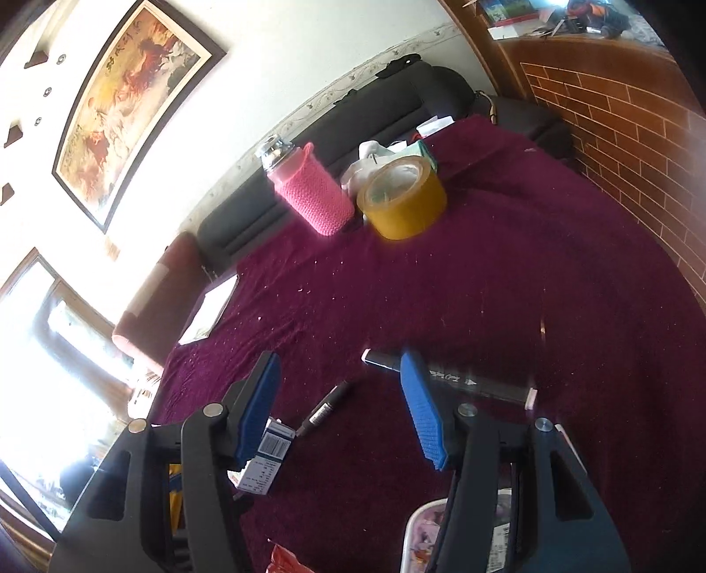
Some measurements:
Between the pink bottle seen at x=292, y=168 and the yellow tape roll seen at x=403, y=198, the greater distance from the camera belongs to the pink bottle.
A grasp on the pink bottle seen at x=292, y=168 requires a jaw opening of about 0.08 m.
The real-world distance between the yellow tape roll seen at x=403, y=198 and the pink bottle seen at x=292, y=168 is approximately 0.18 m.
